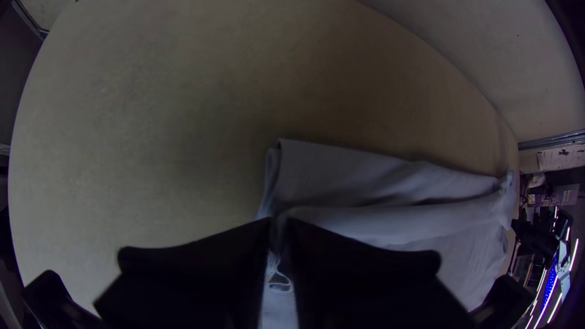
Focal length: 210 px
Operator: is the spot at (453, 113) more distant from the lens than the spot at (187, 129)
Robot: yep
Operator: Say the depth of the spot at (223, 204). In millimeters, please.
Robot: 128mm
Operator: Does the camera see the spot at (280, 56) at a greater distance than the spot at (155, 100)?
Robot: yep
Operator: what depth is the spot at (204, 28) at
In millimeters, please.
Robot: 131mm
Operator: How far away from the viewer does the spot at (169, 117) sit? In millimeters, please.
Robot: 121mm
Operator: Could you work out the distance between the spot at (169, 117) and the spot at (204, 28)? In millimeters, please.
Robot: 78mm
Operator: Please determine how far apart the spot at (223, 204) and the spot at (280, 56) are. In millimeters, please.
Robot: 114mm
